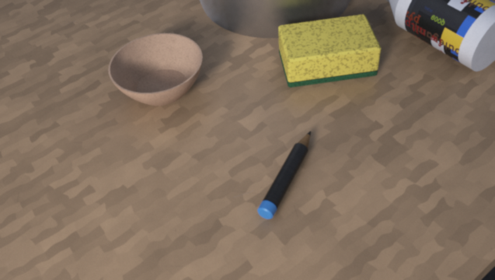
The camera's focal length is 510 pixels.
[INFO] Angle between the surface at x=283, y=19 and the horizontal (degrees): 79
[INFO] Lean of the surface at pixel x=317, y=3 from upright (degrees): 10
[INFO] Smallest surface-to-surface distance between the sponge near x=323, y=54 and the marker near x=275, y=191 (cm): 6.7
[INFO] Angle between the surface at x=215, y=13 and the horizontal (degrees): 77
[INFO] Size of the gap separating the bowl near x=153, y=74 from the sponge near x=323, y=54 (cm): 8.0
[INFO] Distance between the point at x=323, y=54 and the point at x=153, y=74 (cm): 17.8
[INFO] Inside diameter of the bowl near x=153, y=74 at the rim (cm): 8.9
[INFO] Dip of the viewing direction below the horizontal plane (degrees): 48
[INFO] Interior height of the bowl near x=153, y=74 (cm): 3.2
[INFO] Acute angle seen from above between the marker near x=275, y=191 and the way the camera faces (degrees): 31
